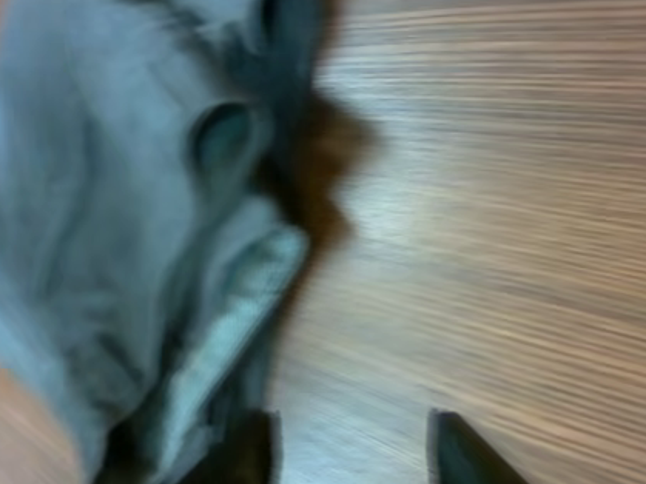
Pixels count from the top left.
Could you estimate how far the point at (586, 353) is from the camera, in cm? The camera is 16.1 cm from the point at (586, 353).
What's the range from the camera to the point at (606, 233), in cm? That's 15.6 cm.
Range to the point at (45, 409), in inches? It's 15.2 in away.
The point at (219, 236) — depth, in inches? The point at (219, 236) sits about 9.2 in away.
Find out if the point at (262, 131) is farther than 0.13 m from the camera yes
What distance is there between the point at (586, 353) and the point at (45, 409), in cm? Around 38.2 cm.
